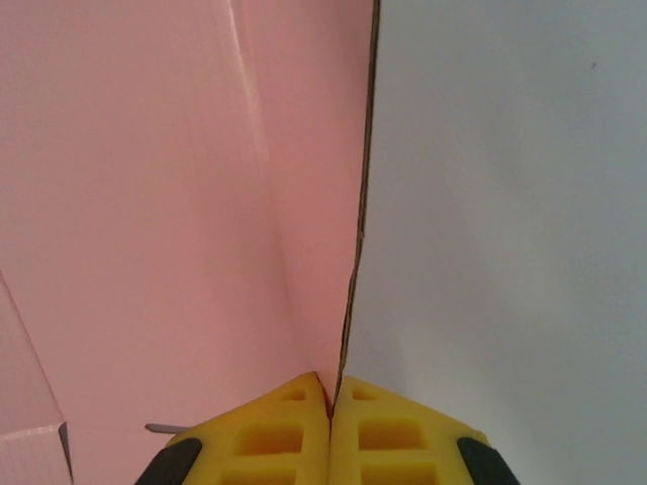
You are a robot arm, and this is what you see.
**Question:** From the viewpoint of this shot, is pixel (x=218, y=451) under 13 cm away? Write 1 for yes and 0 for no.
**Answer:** 1

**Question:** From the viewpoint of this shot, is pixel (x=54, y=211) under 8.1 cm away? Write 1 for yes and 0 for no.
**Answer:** 0

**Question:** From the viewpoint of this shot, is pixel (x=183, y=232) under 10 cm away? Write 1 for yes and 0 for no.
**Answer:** 0

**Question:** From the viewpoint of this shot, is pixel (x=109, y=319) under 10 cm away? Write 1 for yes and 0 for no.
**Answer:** 0

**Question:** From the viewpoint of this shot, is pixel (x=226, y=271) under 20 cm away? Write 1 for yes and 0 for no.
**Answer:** 1

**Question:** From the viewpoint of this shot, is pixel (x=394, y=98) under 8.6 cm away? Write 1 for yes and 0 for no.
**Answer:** 0

